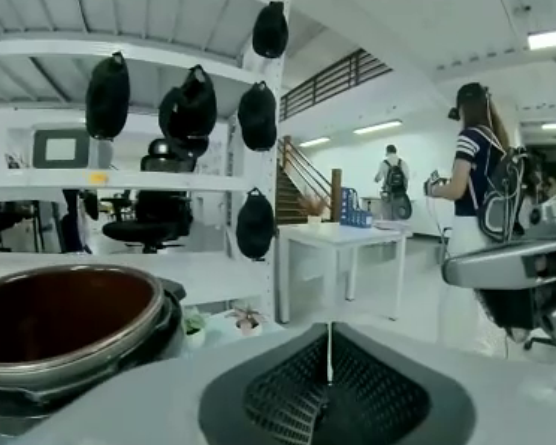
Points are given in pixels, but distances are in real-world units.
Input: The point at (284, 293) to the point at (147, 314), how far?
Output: 1561mm
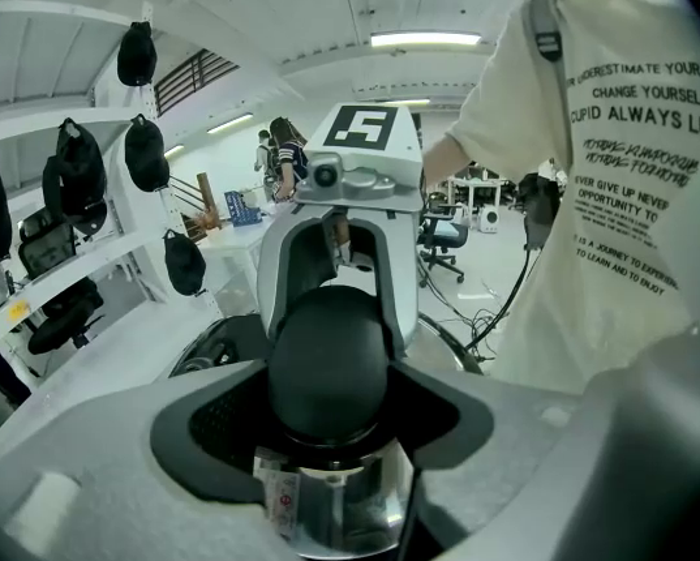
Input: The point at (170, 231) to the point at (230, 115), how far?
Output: 4627mm
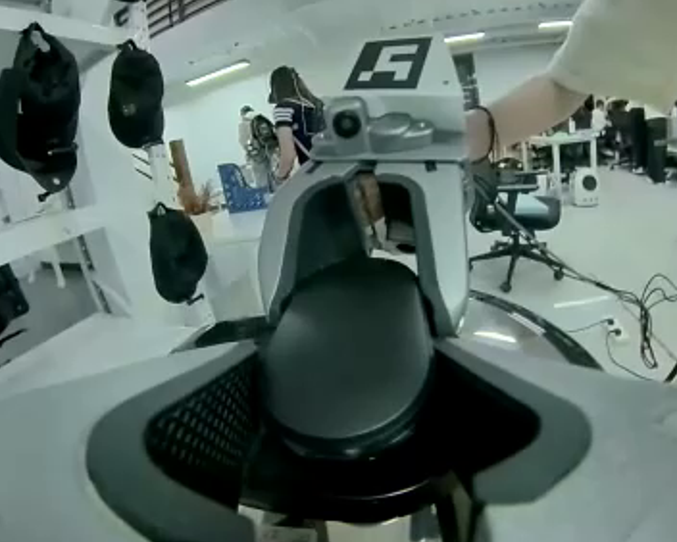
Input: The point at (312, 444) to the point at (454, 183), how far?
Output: 129mm
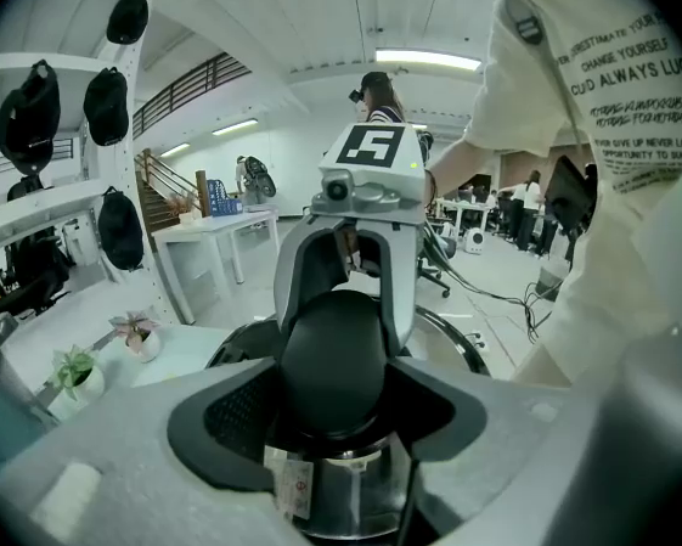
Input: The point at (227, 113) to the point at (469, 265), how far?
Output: 5411mm
